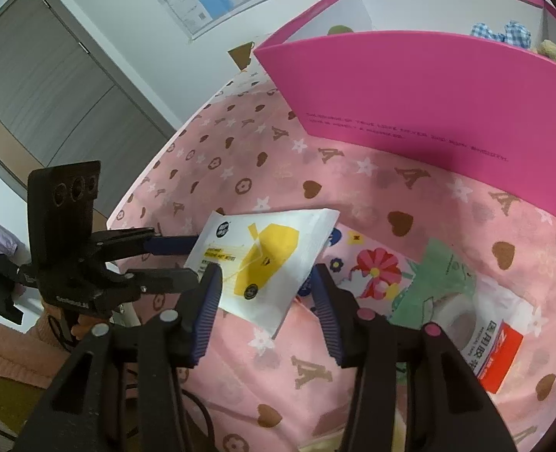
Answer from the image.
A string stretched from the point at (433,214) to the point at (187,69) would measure 91.9 centimetres.
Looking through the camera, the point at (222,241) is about 18.6 centimetres away.
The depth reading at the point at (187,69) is 70.2 centimetres.
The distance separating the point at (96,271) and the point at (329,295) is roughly 15.6 centimetres.
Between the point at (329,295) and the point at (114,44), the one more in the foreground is the point at (329,295).
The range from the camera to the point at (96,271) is 13.2 centimetres.
